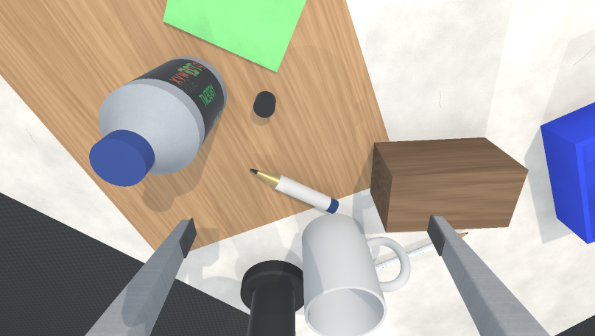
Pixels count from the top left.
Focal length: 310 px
I'd like the distance from the camera to the tray seen at 571,170.
A: 31 cm B: 16 cm
Answer: A: 31 cm
what is distance between the spot at pixel 124,209 and the pen seen at 410,254
A: 35 cm B: 20 cm C: 63 cm D: 111 cm
Answer: A: 35 cm
depth of the spot at pixel 429,276
A: 175 cm B: 43 cm C: 110 cm D: 69 cm
Answer: B: 43 cm
Compared to the spot at pixel 147,76, how much farther from the lens is the cap seen at 264,104?
A: 33 cm B: 16 cm C: 69 cm D: 7 cm
Answer: D: 7 cm
If I drew a straight line from the bottle seen at 157,120 to the spot at pixel 546,28, how long would it be?
A: 33 cm B: 51 cm
Answer: A: 33 cm
depth from camera for the mug seen at 344,267
A: 18 cm B: 30 cm C: 11 cm D: 51 cm
Answer: B: 30 cm
